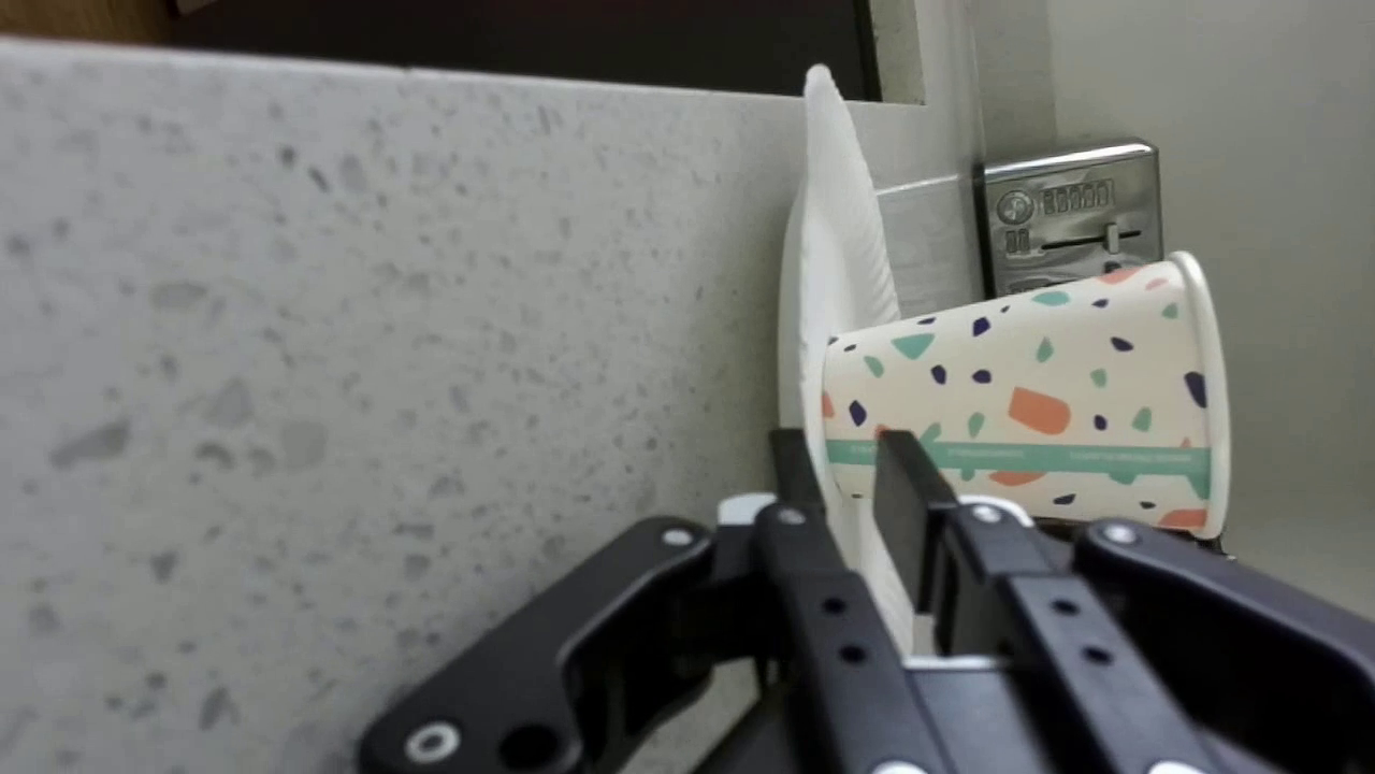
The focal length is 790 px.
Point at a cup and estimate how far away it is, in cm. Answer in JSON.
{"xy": [1021, 398], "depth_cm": 19.4}
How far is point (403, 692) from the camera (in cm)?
9.6
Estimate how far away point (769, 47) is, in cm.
64.9
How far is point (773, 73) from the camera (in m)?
0.65
